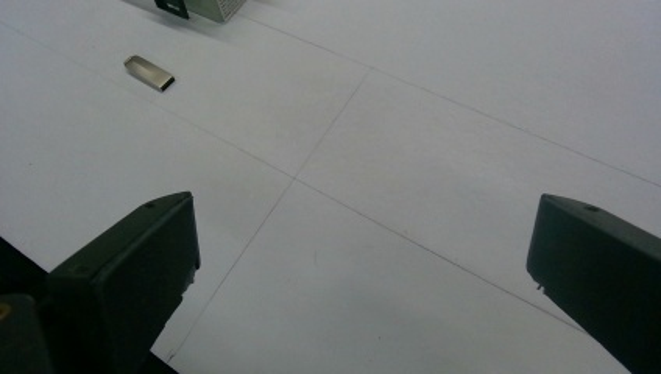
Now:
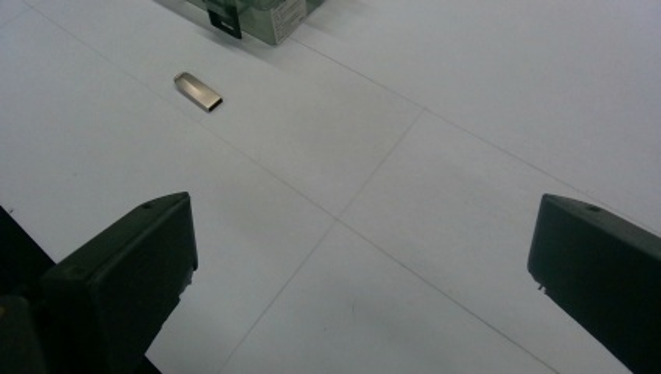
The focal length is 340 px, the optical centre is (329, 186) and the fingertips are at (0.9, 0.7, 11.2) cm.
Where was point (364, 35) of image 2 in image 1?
[309, 5]
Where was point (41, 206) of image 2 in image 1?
out of view
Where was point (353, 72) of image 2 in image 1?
[301, 41]
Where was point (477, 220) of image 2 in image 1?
[427, 165]
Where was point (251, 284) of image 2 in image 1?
[216, 247]
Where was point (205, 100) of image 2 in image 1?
[157, 81]
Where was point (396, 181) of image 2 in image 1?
[349, 137]
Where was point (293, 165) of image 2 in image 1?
[249, 133]
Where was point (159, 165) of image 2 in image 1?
[117, 147]
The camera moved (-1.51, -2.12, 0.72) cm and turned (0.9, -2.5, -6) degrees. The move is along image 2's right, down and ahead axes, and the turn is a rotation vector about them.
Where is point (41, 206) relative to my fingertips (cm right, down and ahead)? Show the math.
Same point in image 1: out of view, so can't triangulate
Depth ≈ 19.5 cm
Right of the camera ≈ -16.7 cm
Down from the camera ≈ 1.2 cm
From the fingertips = (right, down, depth) - fingertips = (-16.7, 1.2, 19.5) - (0.9, 0.7, 11.2) = (-17.6, 0.5, 8.3) cm
Would the fingertips close on that exact spot? no
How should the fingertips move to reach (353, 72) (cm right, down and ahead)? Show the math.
Same point in image 1: (301, 41)
Lens distortion: small
Corrected for the turn = (301, 41) rotated by (-0.9, 2.5, 6) degrees = (331, 46)
Parallax in y = 46 - 72 = -26 px
Pixels from centre = 46 - 186 = -140 px
Depth = (focal length * move down - pixels from centre * move ahead) / parallax = (340 * (-2.12) - (-140) * 0.72) / (-26) = (-720.8 - (-100.8)) / (-26) = -620 / (-26) = 23.8 cm
Right of the camera = (x - centre x) * depth / focal length = (353 - 329) * 23.8 / 340 = 1.7 cm
Down from the camera = (y - centre y) * depth / focal length = (72 - 186) * 23.8 / 340 = -8.0 cm
From the fingertips = (right, down, depth) - fingertips = (1.7, -8.0, 23.8) - (0.9, 0.7, 11.2) = (0.8, -8.7, 12.6) cm
Would the fingertips close on that exact spot? no
